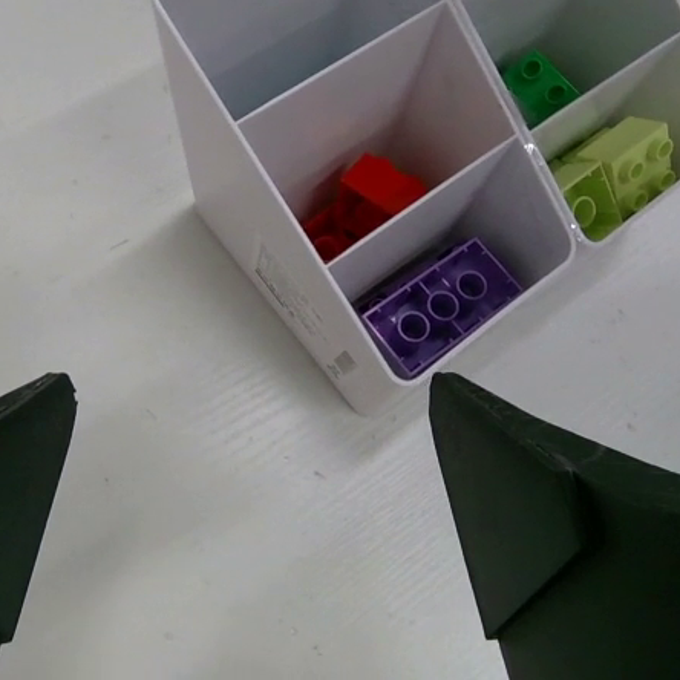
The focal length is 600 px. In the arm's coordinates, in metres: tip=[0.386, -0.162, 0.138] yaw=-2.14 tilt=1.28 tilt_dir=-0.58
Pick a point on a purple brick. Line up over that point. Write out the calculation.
Purple brick: pixel (428, 313)
Where the gripper would land: (252, 466)
Gap right in the image ~ 0.073 m
Gap up in the image ~ 0.054 m
Image right, in the arm's axes = (cos(yaw), sin(yaw)) = (cos(-2.14), sin(-2.14)) = (-0.539, -0.842)
Image up, in the arm's axes = (-sin(yaw), cos(yaw)) = (0.842, -0.539)
Move = gap right * image right + gap up * image up = 0.073 * (-0.539, -0.842) + 0.054 * (0.842, -0.539) = (0.006, -0.091) m
New position = tip + move = (0.386, -0.162) + (0.006, -0.091) = (0.392, -0.253) m
Distance to move = sqrt(0.006**2 + (-0.091)**2) = 0.091 m
Already lined up (within 0.02 m)? 0.091 >= 0.02, so no
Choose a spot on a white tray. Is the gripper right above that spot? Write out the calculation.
White tray: pixel (313, 55)
Where the gripper would land: (252, 466)
Gap right in the image ~ 0.028 m
Gap up in the image ~ 0.170 m
Image right, in the arm's axes = (cos(yaw), sin(yaw)) = (cos(-2.14), sin(-2.14)) = (-0.539, -0.842)
Image up, in the arm's axes = (-sin(yaw), cos(yaw)) = (0.842, -0.539)
Move = gap right * image right + gap up * image up = 0.028 * (-0.539, -0.842) + 0.170 * (0.842, -0.539) = (0.128, -0.115) m
New position = tip + move = (0.386, -0.162) + (0.128, -0.115) = (0.514, -0.277) m
Distance to move = sqrt(0.128**2 + (-0.115)**2) = 0.172 m
Lined up (within 0.02 m)? 0.172 >= 0.02, so no
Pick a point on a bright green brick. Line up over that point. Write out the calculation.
Bright green brick: pixel (584, 186)
Where the gripper would land: (252, 466)
Gap right in the image ~ 0.143 m
Gap up in the image ~ 0.107 m
Image right, in the arm's axes = (cos(yaw), sin(yaw)) = (cos(-2.14), sin(-2.14)) = (-0.539, -0.842)
Image up, in the arm's axes = (-sin(yaw), cos(yaw)) = (0.842, -0.539)
Move = gap right * image right + gap up * image up = 0.143 * (-0.539, -0.842) + 0.107 * (0.842, -0.539) = (0.013, -0.178) m
New position = tip + move = (0.386, -0.162) + (0.013, -0.178) = (0.399, -0.340) m
Distance to move = sqrt(0.013**2 + (-0.178)**2) = 0.178 m
Already lined up (within 0.02 m)? 0.178 >= 0.02, so no
